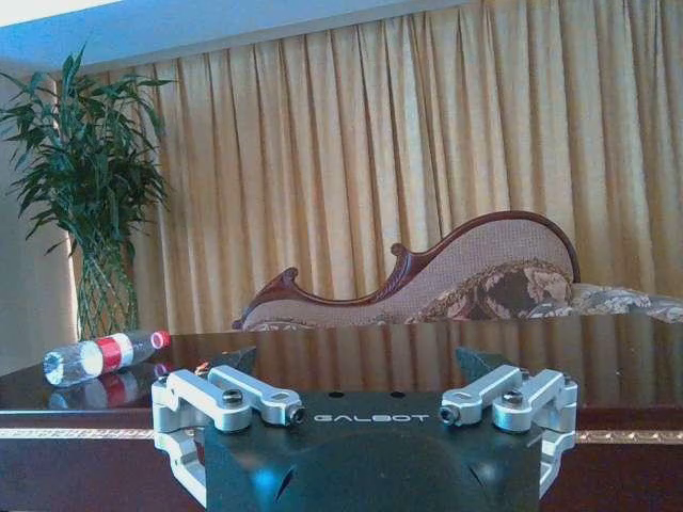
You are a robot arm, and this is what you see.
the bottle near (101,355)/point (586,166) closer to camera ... the bottle near (101,355)
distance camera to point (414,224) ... 252cm
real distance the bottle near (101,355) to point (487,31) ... 267cm
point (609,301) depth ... 144cm
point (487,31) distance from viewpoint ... 247cm
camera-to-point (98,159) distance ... 200cm
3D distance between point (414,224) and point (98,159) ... 172cm
